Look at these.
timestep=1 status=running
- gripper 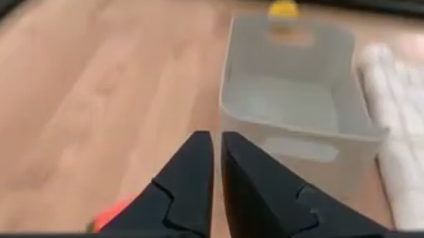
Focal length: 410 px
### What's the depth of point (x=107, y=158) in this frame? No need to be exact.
0.37 metres.

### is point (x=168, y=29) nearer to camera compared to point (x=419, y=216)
Nope.

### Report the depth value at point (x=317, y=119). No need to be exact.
0.45 metres.

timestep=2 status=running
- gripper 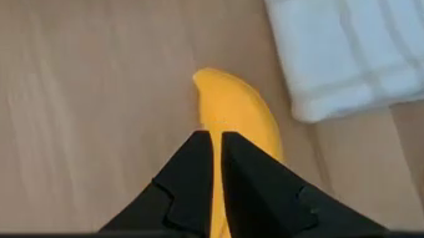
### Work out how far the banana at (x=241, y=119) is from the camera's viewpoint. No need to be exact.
0.18 metres.

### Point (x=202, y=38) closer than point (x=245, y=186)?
Nope.

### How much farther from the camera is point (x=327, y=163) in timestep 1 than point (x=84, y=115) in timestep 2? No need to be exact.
0.14 metres.

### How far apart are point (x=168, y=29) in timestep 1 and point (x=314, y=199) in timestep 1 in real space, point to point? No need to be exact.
0.53 metres.

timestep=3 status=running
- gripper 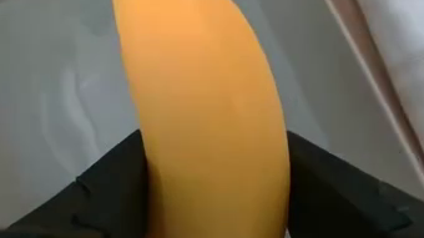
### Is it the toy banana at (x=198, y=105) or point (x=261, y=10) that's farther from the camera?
Point (x=261, y=10).

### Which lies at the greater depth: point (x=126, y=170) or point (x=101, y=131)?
Point (x=101, y=131).

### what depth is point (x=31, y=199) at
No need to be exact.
0.16 metres.

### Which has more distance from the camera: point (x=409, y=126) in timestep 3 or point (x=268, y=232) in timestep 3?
Point (x=409, y=126) in timestep 3.

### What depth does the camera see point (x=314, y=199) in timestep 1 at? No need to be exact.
0.07 metres.

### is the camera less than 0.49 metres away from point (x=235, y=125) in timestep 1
Yep.

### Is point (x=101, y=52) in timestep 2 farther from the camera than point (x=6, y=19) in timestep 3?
Yep.

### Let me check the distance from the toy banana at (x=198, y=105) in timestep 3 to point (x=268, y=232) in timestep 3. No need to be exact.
0.03 metres.

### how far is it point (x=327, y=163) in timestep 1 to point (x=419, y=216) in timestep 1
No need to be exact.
0.08 metres.

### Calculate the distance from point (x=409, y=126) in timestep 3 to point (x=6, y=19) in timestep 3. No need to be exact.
0.17 metres.

